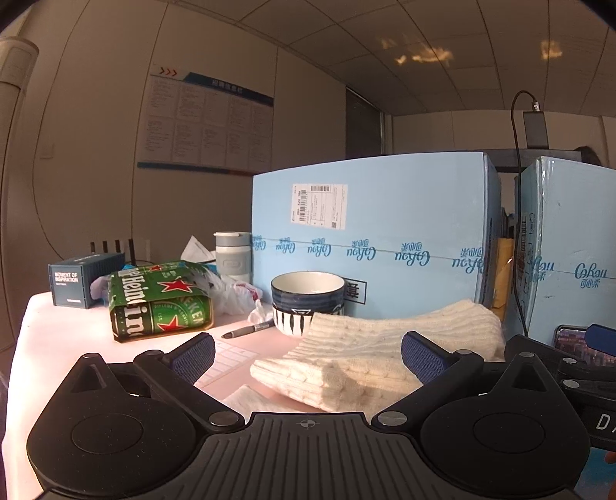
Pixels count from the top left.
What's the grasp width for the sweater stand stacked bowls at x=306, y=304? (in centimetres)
That'd be about 10.2cm.
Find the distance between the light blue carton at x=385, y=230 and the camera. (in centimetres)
39.7cm.
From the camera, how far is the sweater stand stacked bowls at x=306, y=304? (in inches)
It's about 15.3in away.
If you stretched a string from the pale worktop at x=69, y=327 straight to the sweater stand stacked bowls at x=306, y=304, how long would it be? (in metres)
approx 0.418m
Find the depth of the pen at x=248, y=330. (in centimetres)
Roughly 43.0cm from the viewpoint.
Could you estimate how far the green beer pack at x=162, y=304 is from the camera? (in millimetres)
That's 383mm.
